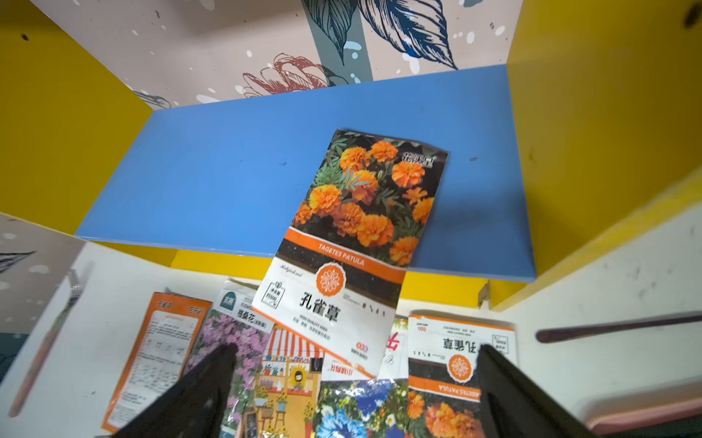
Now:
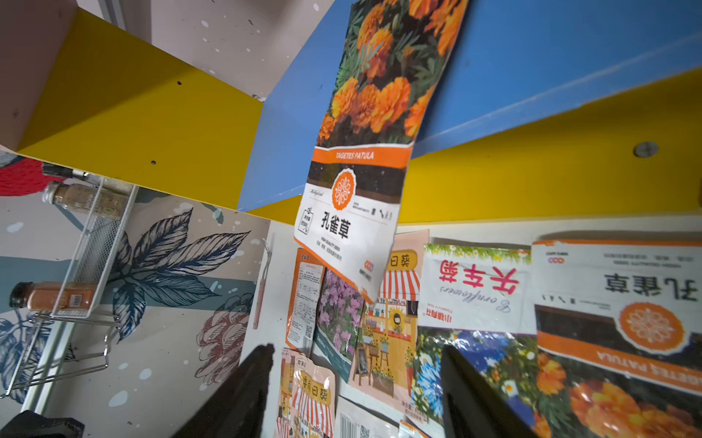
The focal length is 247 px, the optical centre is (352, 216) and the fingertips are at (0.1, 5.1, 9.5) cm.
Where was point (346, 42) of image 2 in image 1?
[327, 152]
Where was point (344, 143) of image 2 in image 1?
[328, 238]
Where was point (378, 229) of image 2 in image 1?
[371, 320]
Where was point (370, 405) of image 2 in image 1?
out of view
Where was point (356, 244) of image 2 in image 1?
[347, 329]
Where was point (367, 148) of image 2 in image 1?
[357, 255]
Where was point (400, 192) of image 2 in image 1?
[393, 299]
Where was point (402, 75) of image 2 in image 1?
[387, 216]
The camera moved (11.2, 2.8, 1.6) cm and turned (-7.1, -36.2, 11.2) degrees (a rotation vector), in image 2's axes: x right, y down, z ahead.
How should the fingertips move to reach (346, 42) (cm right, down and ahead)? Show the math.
Same point in image 1: (327, 152)
Lens distortion: small
With the camera's turn undone = (327, 152) rotated by (7.1, 36.2, -11.2) degrees = (479, 96)
Shift in x = 479 − 346 = 133 px
Pixels from centre = 479 − 352 = 127 px
Depth = (focal length × move right − pixels from centre × move ahead) / shift = (247 × 11.2 − 127 × 1.6) / 133 = (2766.4 − 203.2) / 133 = 2563.2 / 133 = 19.3 cm
Right of the camera ≈ -0.5 cm
Down from the camera ≈ -12.8 cm
Offset = (right, down, depth) − fingertips = (-0.5, -12.8, 19.3) − (0.1, 5.1, 9.5) = (-0.6, -17.9, 9.8) cm
Between the fingers? no
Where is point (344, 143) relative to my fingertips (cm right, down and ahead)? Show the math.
Same point in image 1: (328, 238)
Lens distortion: small
With the camera's turn undone = (328, 238) rotated by (7.1, 36.2, -11.2) degrees = (500, 195)
Shift in x = 500 − 344 = 156 px
Pixels from centre = 500 − 352 = 148 px
Depth = (focal length × move right − pixels from centre × move ahead) / shift = (247 × 11.2 − 148 × 1.6) / 156 = (2766.4 − 236.8) / 156 = 2529.6 / 156 = 16.2 cm
Right of the camera ≈ -0.5 cm
Down from the camera ≈ -4.5 cm
Offset = (right, down, depth) − fingertips = (-0.5, -4.5, 16.2) − (0.1, 5.1, 9.5) = (-0.6, -9.6, 6.7) cm
Between the fingers? no
